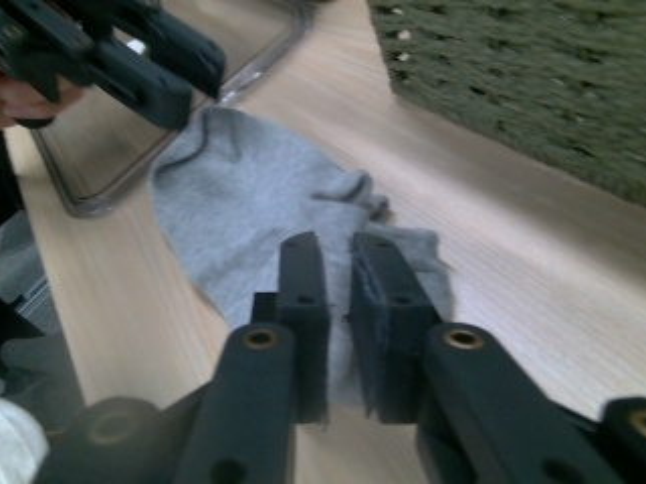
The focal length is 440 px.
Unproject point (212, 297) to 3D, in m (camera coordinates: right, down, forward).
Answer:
(-0.046, 0.023, 0.181)

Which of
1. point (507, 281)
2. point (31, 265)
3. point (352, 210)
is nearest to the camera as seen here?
point (507, 281)

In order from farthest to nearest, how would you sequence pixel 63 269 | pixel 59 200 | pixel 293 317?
1. pixel 59 200
2. pixel 63 269
3. pixel 293 317

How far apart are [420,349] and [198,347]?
13.0cm

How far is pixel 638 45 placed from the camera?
0.365ft

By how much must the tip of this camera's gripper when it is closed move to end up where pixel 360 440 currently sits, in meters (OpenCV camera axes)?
(0.010, 0.057, 0.027)

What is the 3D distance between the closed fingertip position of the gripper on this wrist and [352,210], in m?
0.062

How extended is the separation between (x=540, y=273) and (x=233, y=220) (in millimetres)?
123

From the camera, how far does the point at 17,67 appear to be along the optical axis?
0.164 m

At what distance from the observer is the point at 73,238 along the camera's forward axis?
0.828ft

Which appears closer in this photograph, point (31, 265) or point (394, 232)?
point (394, 232)

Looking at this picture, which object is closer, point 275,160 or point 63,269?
point 275,160

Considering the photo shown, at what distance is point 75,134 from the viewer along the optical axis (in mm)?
319

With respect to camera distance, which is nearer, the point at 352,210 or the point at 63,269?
the point at 352,210

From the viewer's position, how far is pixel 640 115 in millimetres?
124

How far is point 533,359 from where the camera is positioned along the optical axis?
0.441 ft

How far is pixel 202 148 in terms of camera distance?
221 mm

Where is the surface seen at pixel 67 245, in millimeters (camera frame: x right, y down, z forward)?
(-152, 2, 251)

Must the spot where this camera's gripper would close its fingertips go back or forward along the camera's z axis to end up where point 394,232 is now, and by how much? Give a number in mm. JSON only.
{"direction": "forward", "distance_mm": 54}

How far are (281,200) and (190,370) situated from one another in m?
0.080

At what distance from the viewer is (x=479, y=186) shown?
0.565 ft

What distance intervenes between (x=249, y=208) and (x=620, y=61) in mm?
139

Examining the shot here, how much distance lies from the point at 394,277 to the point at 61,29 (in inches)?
6.58

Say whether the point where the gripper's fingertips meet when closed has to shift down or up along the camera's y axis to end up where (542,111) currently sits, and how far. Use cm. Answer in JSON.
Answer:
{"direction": "up", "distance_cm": 4.9}

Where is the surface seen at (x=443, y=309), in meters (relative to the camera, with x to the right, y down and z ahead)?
(0.040, 0.023, 0.150)

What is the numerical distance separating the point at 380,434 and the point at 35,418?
0.844 ft

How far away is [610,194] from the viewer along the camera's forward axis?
15.2 centimetres
